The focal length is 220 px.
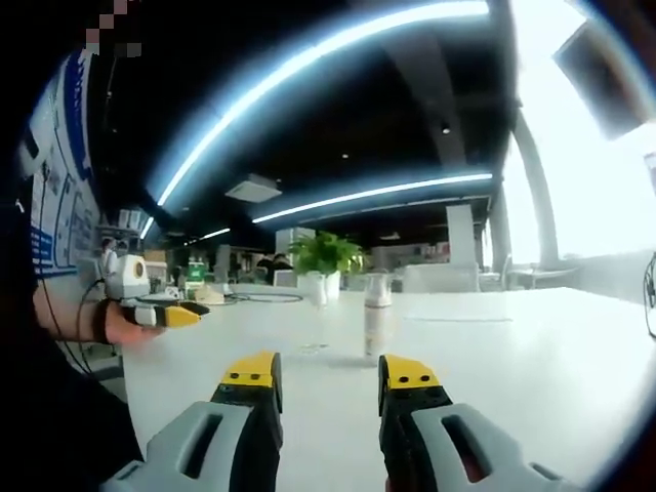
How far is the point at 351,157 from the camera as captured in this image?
3119mm

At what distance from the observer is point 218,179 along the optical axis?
3452mm

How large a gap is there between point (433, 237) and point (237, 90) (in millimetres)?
4965

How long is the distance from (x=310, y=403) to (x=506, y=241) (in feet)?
14.295

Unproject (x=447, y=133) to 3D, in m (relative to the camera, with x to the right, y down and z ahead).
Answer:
(1.508, -1.653, 2.380)

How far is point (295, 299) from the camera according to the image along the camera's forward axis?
954 mm

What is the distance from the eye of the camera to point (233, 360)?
0.821 feet

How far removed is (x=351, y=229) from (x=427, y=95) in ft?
12.929

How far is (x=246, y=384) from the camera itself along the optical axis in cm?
7.2

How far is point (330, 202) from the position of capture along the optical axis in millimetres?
4440

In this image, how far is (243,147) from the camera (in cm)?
273.6

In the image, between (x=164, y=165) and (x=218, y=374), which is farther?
(x=164, y=165)

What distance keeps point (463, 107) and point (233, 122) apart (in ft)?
9.566

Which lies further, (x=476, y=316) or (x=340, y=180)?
(x=340, y=180)

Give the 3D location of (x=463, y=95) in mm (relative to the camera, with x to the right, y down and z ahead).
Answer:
(1470, -1844, 1706)

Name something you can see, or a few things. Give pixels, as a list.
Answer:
- table [532,359]

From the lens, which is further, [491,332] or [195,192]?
[195,192]

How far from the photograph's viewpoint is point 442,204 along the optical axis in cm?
470.0
